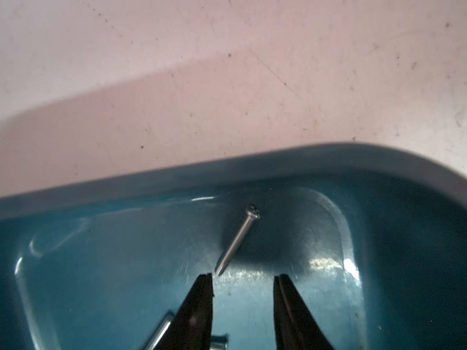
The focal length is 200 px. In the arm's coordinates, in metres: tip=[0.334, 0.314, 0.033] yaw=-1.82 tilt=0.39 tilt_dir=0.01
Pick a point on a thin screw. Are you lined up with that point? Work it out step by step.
Thin screw: at (253, 214)
Going straight down, the gripper lands at: (252, 263)
Gap right in the image ≈ 0.000 m
Gap up in the image ≈ 0.028 m
Image right, in the arm's axes = (cos(yaw), sin(yaw)) = (cos(-1.82), sin(-1.82)) = (-0.247, -0.969)
Image up, in the arm's axes = (-sin(yaw), cos(yaw)) = (0.969, -0.247)
Move = gap right × image right + gap up × image up = 0.000 × (-0.247, -0.969) + 0.028 × (0.969, -0.247) = (0.027, -0.007) m
Target = tip + move = (0.334, 0.314) + (0.027, -0.007) = (0.361, 0.307) m
Distance to move = √(0.027² + (-0.007)²) = 0.028 m
Lined up (within 0.02 m)? 0.028 ≥ 0.02, so no
